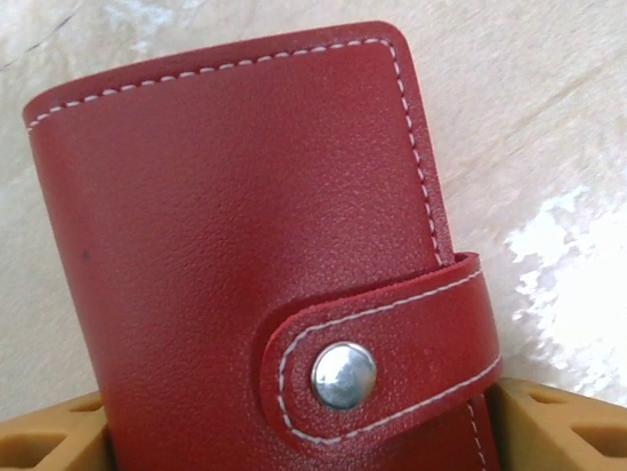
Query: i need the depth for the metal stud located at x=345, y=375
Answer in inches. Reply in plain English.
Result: The distance from the camera to the metal stud located at x=345, y=375 is 2.4 inches.
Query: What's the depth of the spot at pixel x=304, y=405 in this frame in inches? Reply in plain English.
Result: The camera is separated from the spot at pixel x=304, y=405 by 2.4 inches.
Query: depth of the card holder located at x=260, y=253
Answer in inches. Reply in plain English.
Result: The range from the camera to the card holder located at x=260, y=253 is 2.6 inches.
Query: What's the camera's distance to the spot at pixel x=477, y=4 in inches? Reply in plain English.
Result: The spot at pixel x=477, y=4 sits 3.8 inches from the camera.
